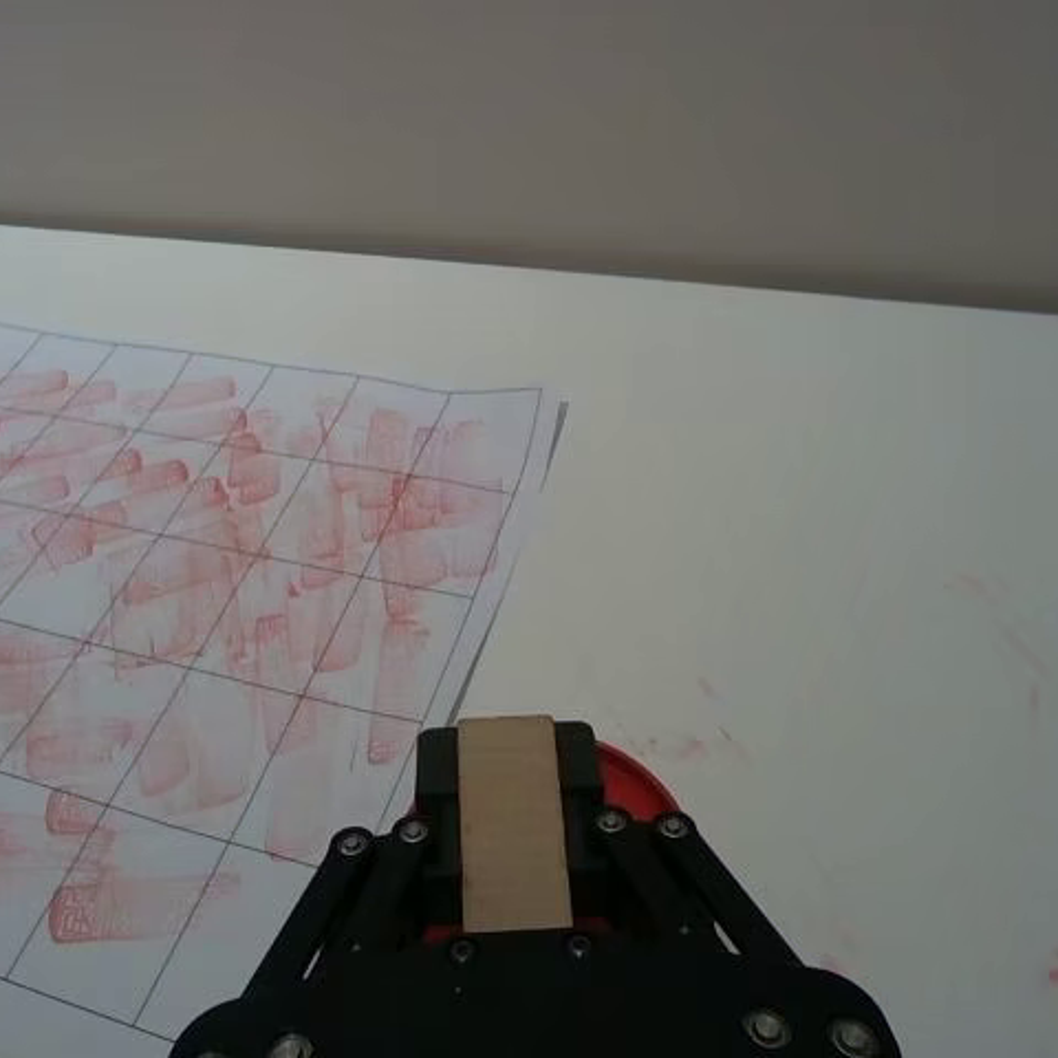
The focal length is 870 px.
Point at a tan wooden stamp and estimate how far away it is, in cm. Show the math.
Location: (505, 847)
Endpoints: (462, 825), (563, 820)
Span in the image = √((563 − 462)² + (825 − 820)²) = 101 px
Actual span ≈ 1.7 cm
Depth = focal length × actual span / span in the image = 870 × 1.7 / 101 = 14.6 cm
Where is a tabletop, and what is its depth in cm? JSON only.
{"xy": [1012, 640], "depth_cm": 21.4}
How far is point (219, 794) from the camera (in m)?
0.203
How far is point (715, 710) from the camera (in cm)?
20.9
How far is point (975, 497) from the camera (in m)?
0.241
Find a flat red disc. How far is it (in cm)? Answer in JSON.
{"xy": [629, 776], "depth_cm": 17.3}
